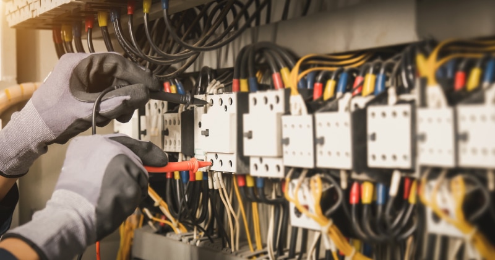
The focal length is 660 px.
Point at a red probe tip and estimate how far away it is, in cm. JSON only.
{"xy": [179, 166], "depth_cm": 90.7}
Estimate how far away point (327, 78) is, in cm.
87.0
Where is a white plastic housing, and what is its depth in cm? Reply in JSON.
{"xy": [390, 136], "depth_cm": 74.6}
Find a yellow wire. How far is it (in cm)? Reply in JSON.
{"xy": [243, 214], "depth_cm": 100.9}
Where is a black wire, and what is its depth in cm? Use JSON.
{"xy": [98, 106], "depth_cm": 91.2}
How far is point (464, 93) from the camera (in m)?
0.672
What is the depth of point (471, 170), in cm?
66.2
